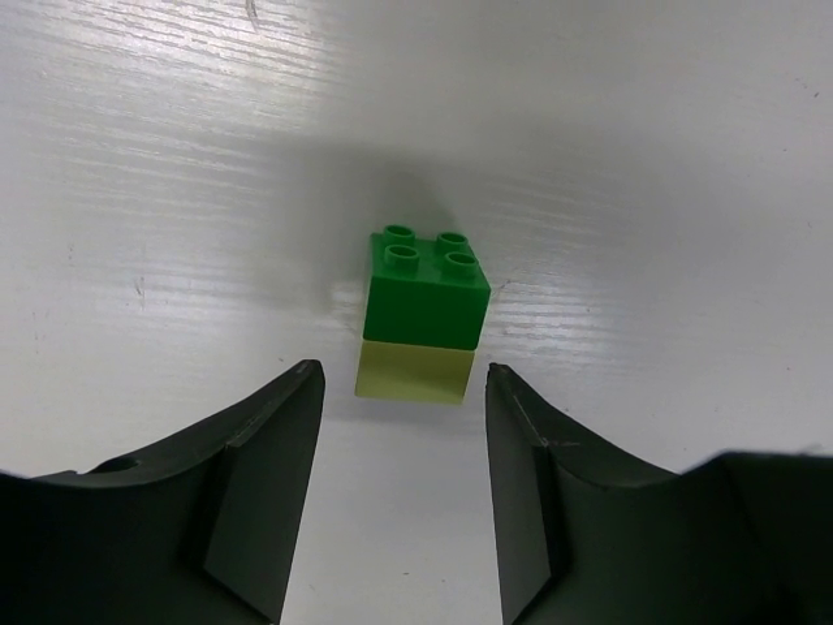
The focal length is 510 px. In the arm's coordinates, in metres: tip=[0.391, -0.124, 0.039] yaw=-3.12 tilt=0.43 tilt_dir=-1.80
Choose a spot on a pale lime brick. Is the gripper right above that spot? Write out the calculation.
Pale lime brick: pixel (410, 371)
Where the gripper would land: (395, 374)
Gap right in the picture ≈ 0.004 m
Gap up in the picture ≈ 0.006 m
Picture right, in the arm's axes = (cos(yaw), sin(yaw)) = (cos(-3.12), sin(-3.12)) = (-1.000, -0.022)
Picture up, in the arm's axes = (-sin(yaw), cos(yaw)) = (0.022, -1.000)
Move = gap right × picture right + gap up × picture up = 0.004 × (-1.000, -0.022) + 0.006 × (0.022, -1.000) = (-0.004, -0.006) m
Target = tip + move = (0.391, -0.124) + (-0.004, -0.006) = (0.387, -0.130) m
Length of the move = √((-0.004)² + (-0.006)²) = 0.007 m
Lined up (within 0.02 m)? 0.007 < 0.02, so yes
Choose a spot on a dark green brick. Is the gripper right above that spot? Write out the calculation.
Dark green brick: pixel (427, 293)
Where the gripper would land: (395, 374)
Gap right in the picture ≈ 0.008 m
Gap up in the picture ≈ 0.030 m
Picture right, in the arm's axes = (cos(yaw), sin(yaw)) = (cos(-3.12), sin(-3.12)) = (-1.000, -0.022)
Picture up, in the arm's axes = (-sin(yaw), cos(yaw)) = (0.022, -1.000)
Move = gap right × picture right + gap up × picture up = 0.008 × (-1.000, -0.022) + 0.030 × (0.022, -1.000) = (-0.007, -0.030) m
Target = tip + move = (0.391, -0.124) + (-0.007, -0.030) = (0.384, -0.154) m
Length of the move = √((-0.007)² + (-0.030)²) = 0.031 m
Lined up (within 0.02 m)? 0.031 ≥ 0.02, so no
